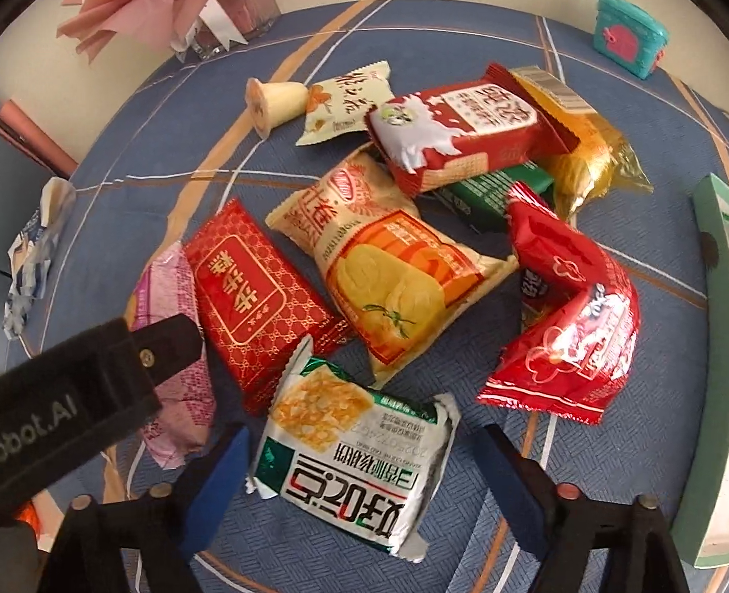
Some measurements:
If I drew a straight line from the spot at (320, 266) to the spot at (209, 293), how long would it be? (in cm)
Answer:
The distance is about 5.6 centimeters.
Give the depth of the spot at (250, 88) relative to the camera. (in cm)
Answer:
16.2 centimeters.
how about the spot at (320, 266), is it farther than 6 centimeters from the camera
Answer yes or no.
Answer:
Yes.
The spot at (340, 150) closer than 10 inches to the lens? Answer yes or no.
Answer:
Yes.
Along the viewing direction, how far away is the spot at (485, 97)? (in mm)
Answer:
Around 93 millimeters.
